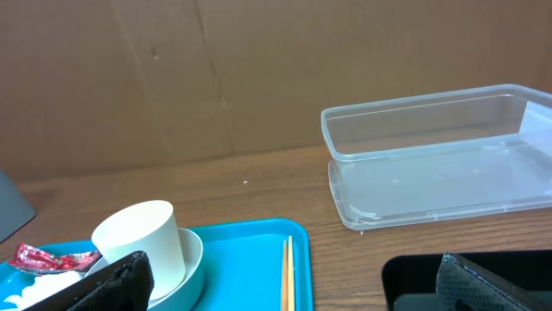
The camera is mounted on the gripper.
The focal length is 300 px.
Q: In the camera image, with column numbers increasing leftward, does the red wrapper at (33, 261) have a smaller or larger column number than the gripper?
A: Larger
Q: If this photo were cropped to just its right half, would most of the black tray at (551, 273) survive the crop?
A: Yes
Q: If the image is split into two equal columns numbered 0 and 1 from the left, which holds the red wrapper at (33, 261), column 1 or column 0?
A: Column 0
